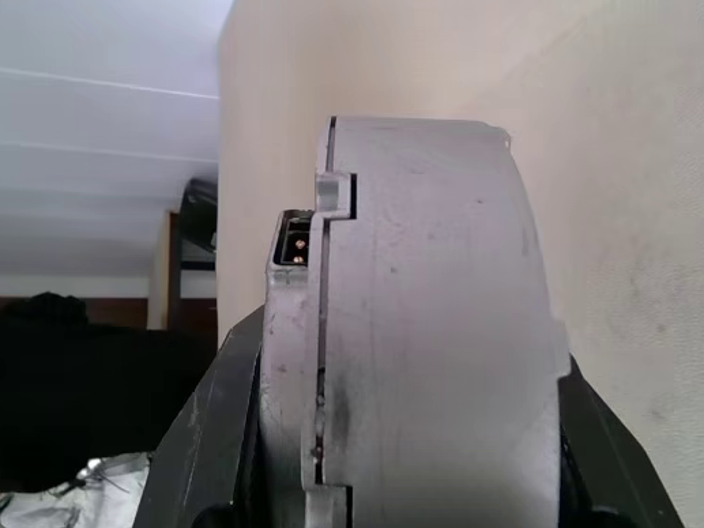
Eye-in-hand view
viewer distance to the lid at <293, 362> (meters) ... 0.07
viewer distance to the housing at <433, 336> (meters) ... 0.06
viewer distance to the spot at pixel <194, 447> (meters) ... 0.06
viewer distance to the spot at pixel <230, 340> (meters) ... 0.08
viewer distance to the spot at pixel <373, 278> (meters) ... 0.07
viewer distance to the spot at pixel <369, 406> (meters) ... 0.06
